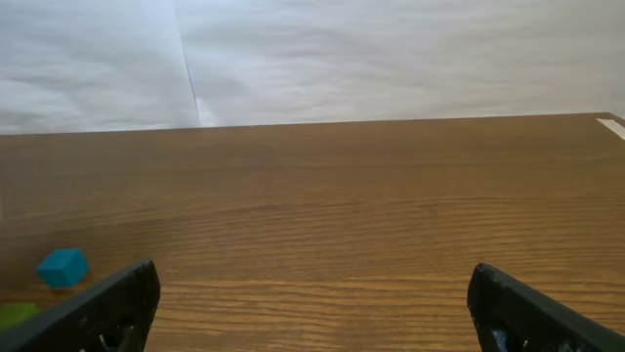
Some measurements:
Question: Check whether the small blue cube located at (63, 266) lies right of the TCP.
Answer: no

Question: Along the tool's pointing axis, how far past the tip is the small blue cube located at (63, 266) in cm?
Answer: 15cm

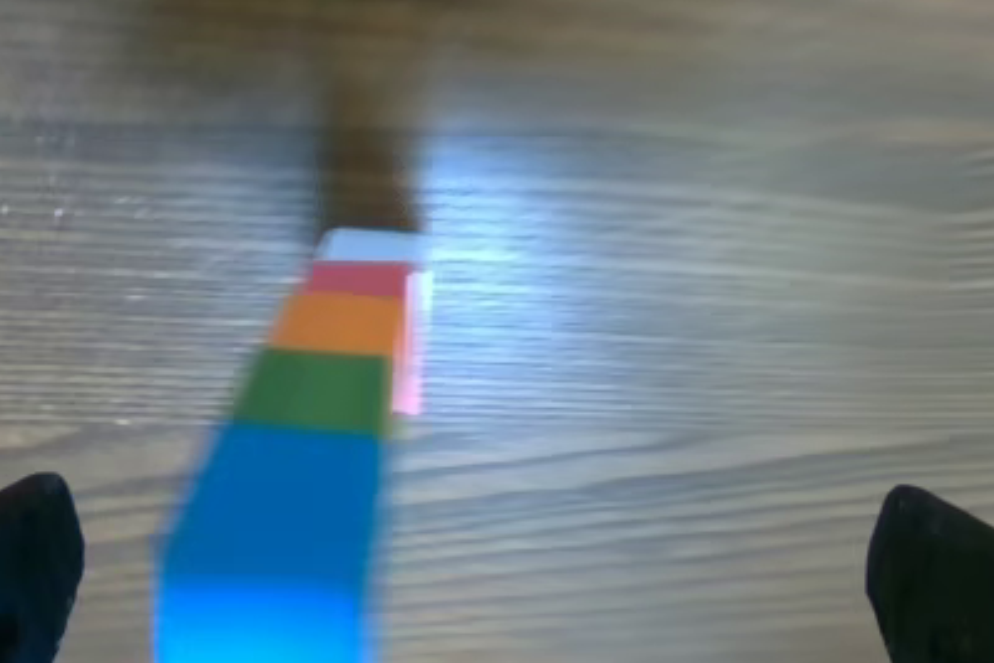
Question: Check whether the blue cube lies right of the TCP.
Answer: no

